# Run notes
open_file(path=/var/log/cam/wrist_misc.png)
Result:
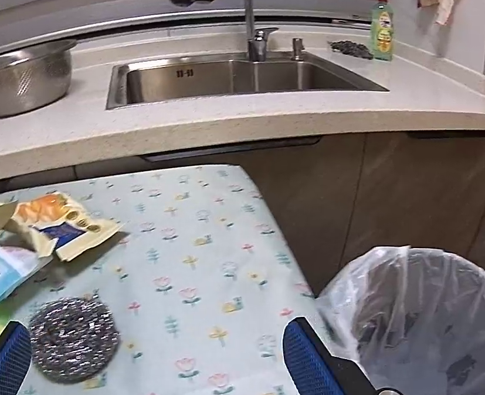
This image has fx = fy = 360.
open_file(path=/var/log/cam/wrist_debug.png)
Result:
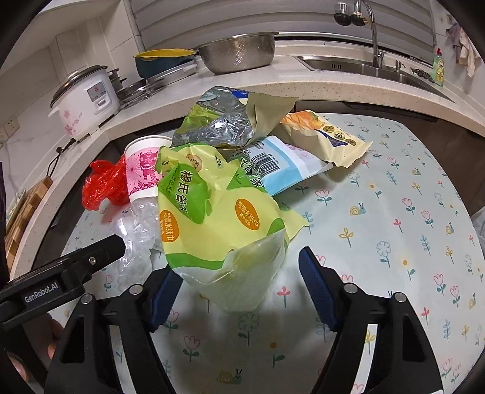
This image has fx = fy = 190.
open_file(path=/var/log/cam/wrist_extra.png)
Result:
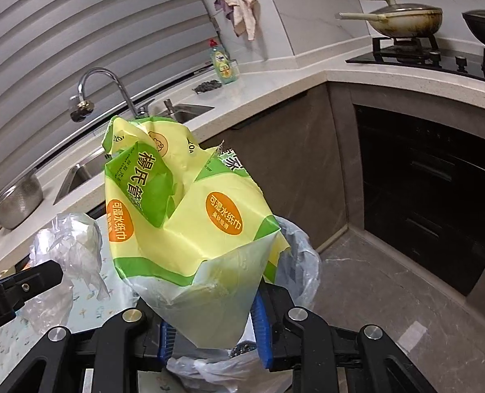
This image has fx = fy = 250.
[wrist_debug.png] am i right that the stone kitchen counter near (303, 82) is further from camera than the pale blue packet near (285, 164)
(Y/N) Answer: Y.
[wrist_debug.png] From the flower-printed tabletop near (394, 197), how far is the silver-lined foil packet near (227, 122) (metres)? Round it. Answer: About 0.20 meters.
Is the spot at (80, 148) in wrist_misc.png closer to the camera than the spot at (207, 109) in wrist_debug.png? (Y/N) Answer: N.
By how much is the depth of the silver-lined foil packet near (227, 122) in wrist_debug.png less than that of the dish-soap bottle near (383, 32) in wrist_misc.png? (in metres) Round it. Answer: 0.82 meters.
